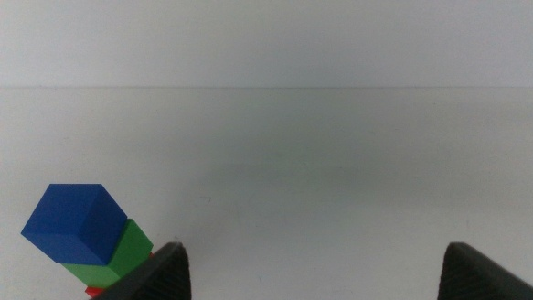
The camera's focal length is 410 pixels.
How much reach is still needed along the approach axis to get level with the blue cube located at (74,227) (inches)?
=> 7.3 in ahead.
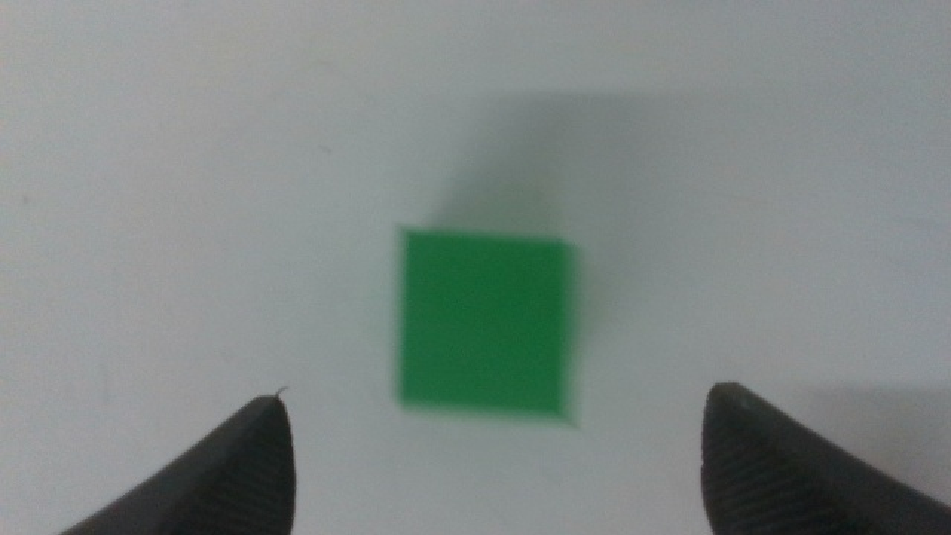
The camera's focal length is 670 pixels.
How much reach is still needed along the approach axis to get level with the green cube (inches)?
=> 4.2 in ahead.
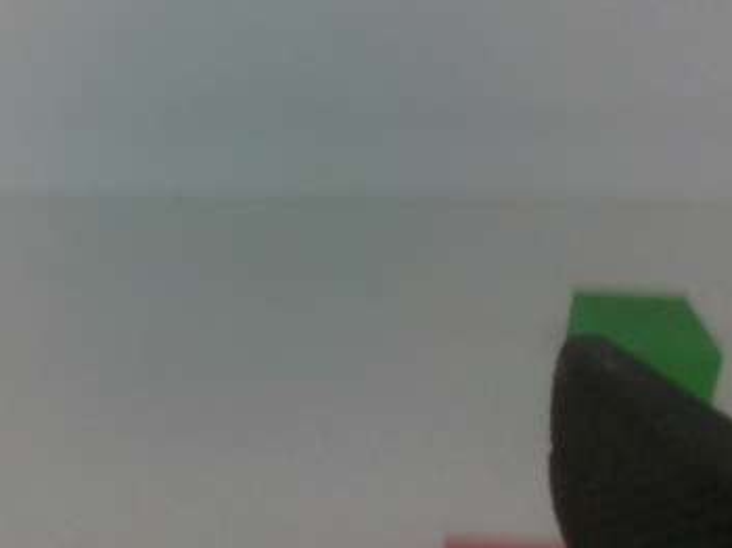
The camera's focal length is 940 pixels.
How much reach is still needed along the approach axis to get level with the green cube (inches)?
=> 11.4 in ahead.
